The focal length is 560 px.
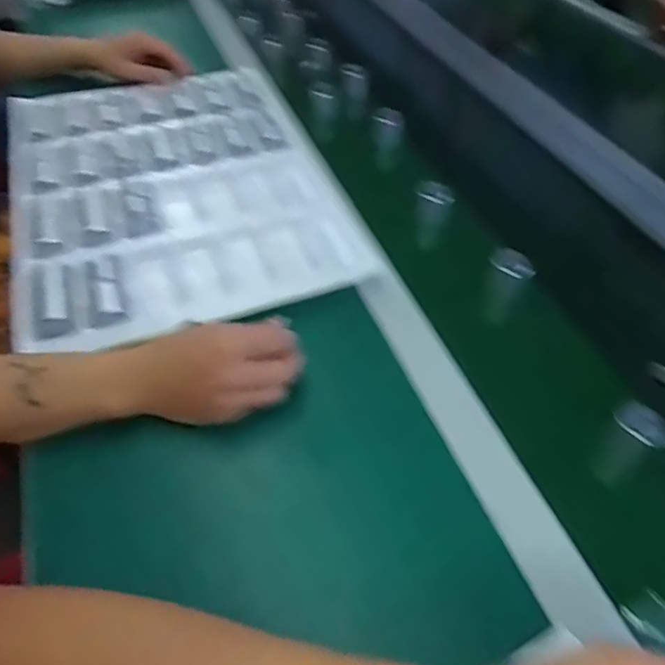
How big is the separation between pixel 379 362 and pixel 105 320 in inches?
9.28

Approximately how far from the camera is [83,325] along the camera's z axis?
0.473m

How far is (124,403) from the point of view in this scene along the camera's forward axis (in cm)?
41.8

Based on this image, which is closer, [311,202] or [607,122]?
[311,202]

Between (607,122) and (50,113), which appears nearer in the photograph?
(50,113)

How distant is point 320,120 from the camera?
72.7 centimetres

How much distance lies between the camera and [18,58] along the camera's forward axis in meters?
0.721

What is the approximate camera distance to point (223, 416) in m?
0.426

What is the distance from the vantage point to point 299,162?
2.094ft

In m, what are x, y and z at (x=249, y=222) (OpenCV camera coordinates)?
(-0.087, -0.116, 0.579)

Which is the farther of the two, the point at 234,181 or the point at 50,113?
the point at 50,113

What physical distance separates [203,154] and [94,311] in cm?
24.7

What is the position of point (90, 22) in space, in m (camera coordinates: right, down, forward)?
(-0.447, -0.574, 0.998)

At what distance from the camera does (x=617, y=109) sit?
1307 mm

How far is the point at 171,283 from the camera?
0.524m

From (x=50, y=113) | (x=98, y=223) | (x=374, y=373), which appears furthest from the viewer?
(x=50, y=113)

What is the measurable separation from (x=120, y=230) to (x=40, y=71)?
0.364 m

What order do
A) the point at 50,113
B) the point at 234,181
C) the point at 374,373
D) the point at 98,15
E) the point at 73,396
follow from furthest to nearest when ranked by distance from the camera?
the point at 98,15
the point at 50,113
the point at 234,181
the point at 374,373
the point at 73,396

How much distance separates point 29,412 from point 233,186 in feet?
1.061

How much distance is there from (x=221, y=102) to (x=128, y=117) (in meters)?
0.117

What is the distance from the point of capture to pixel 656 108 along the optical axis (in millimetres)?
1239

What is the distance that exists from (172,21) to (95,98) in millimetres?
429

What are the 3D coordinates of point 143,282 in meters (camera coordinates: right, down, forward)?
(-0.177, -0.048, 0.521)
